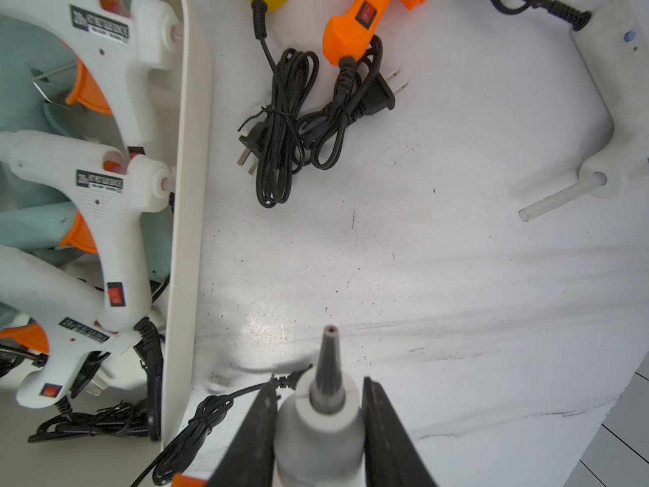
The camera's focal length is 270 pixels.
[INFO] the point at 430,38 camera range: 22 cm
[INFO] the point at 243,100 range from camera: 22 cm
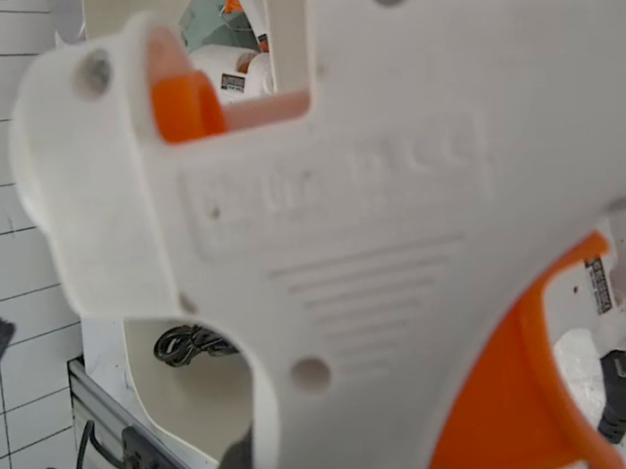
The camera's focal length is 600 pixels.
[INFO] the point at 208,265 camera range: 7 cm
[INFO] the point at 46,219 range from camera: 7 cm
